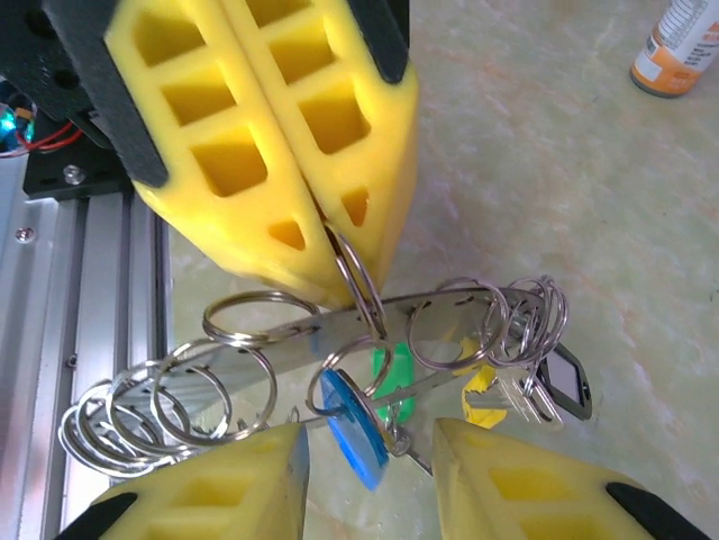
gripper-frame in-plane gripper move to the bottle = 250 mm to the right / 91 mm up
the bottle along-axis distance ahead of gripper = 315 mm
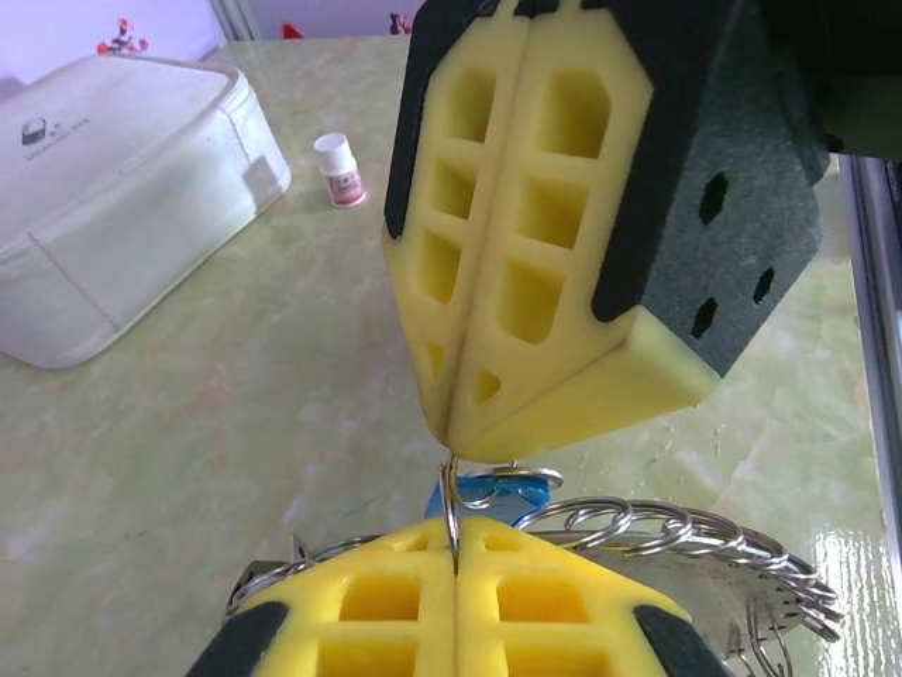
the small white bottle along-axis distance ahead of gripper = 355 mm
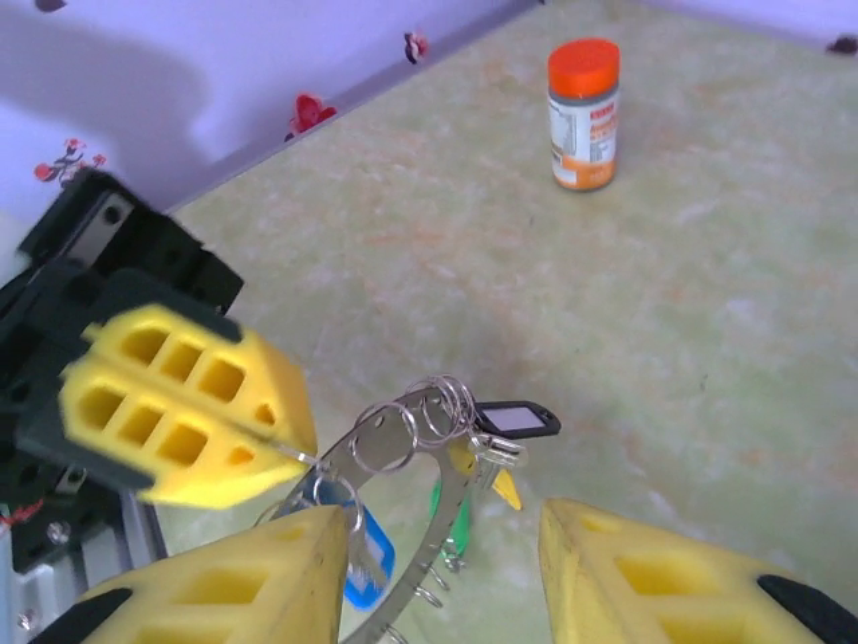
the bottle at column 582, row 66 along-axis distance ahead of gripper = 347 mm
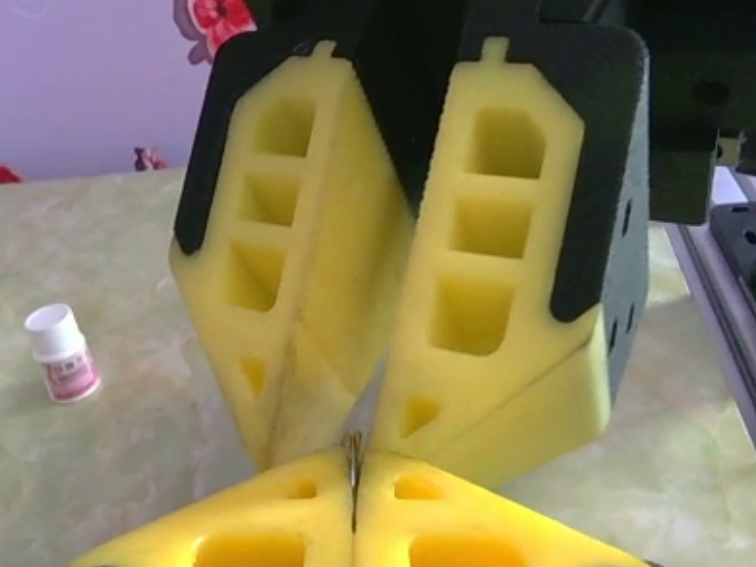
the small white bottle along-axis distance ahead of gripper = 252 mm
